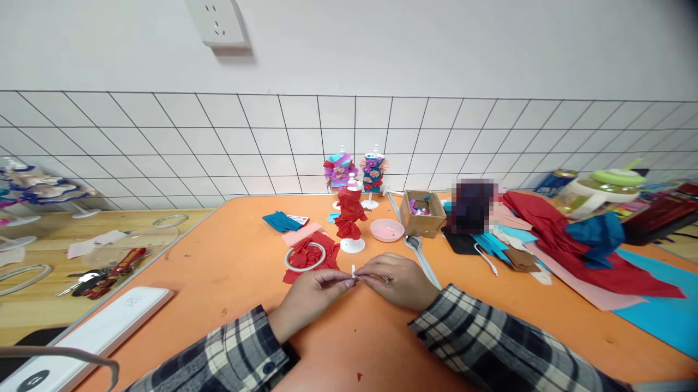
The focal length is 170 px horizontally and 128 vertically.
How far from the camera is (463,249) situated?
41.2cm

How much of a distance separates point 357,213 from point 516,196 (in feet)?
1.667

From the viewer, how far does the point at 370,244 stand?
16.84 inches

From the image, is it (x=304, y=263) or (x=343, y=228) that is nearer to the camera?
(x=343, y=228)

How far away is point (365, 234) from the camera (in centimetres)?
46.1

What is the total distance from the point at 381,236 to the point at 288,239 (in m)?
0.244

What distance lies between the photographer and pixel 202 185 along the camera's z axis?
1.975ft

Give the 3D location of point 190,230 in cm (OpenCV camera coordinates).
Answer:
(-45.4, 11.6, 46.8)

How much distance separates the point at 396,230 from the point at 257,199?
0.488m

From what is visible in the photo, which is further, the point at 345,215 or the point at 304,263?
the point at 304,263

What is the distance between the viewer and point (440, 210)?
1.417 feet

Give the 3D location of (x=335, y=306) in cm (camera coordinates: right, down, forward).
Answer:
(-3.4, 25.7, 30.6)

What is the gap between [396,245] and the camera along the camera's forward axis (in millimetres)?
424

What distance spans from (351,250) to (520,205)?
49.0cm

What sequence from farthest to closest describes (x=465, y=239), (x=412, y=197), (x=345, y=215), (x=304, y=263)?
(x=412, y=197), (x=465, y=239), (x=304, y=263), (x=345, y=215)

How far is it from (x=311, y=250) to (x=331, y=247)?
4.9cm

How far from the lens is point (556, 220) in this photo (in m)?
0.402

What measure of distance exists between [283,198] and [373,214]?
330mm

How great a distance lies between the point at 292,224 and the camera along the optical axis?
19.15 inches

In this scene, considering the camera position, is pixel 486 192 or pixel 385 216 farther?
pixel 385 216

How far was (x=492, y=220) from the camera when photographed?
0.467 metres

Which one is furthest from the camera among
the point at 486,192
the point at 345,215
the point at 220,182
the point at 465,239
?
the point at 220,182

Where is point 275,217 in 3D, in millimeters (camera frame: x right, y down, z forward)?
(-232, 74, 498)
